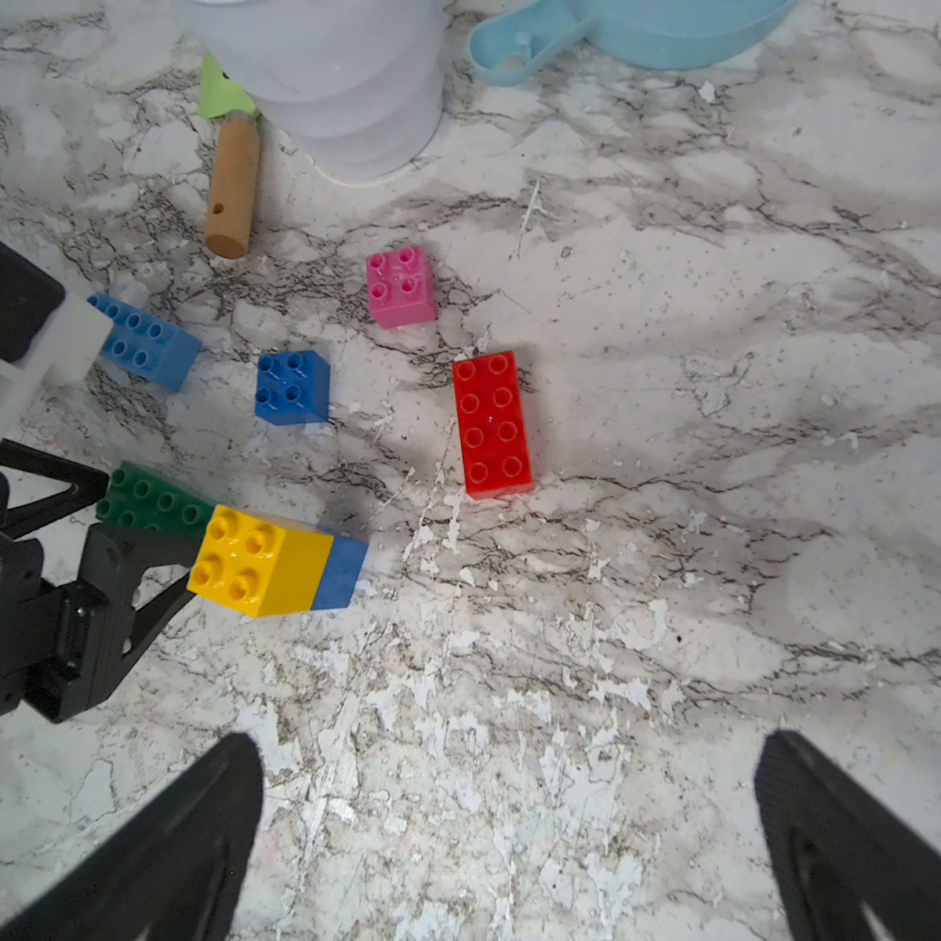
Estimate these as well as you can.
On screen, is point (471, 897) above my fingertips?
no

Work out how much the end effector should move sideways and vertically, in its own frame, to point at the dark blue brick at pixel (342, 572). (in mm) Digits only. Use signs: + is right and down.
-74, 65

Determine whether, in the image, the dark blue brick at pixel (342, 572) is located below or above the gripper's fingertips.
above

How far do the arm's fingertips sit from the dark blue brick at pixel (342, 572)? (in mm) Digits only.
171

